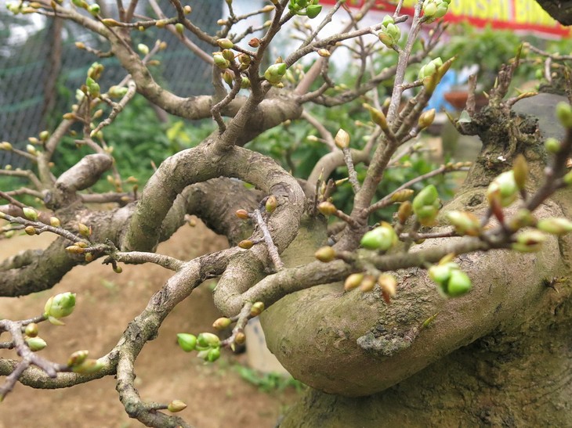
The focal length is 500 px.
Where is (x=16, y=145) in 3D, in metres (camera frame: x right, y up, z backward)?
(-2.69, 0.68, -4.96)

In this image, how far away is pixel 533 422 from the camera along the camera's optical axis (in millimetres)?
1183

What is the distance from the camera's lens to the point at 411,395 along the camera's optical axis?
4.04ft

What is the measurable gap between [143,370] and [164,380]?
6.7 inches

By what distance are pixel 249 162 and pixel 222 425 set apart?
228cm

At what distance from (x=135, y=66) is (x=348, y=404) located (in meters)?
1.17

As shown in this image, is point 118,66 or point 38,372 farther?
point 118,66

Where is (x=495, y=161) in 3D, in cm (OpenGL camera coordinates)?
(54, 14, -130)

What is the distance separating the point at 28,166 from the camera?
5.07 m

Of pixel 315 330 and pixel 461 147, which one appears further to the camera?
pixel 461 147

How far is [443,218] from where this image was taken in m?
1.18

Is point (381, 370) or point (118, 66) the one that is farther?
point (118, 66)

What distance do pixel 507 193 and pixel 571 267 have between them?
0.88 metres

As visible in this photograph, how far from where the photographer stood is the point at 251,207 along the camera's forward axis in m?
1.52

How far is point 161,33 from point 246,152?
556cm

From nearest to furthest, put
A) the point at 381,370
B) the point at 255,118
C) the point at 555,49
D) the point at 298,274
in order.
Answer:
the point at 298,274 < the point at 381,370 < the point at 255,118 < the point at 555,49

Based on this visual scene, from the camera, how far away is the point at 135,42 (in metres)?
5.81

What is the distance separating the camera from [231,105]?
1479 mm

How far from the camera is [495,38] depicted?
5.90 meters

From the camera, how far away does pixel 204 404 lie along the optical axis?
314 centimetres

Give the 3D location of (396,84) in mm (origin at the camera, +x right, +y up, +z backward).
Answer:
(217, 254, -974)

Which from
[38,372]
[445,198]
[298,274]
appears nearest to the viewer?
[298,274]

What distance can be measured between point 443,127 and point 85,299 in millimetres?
4553
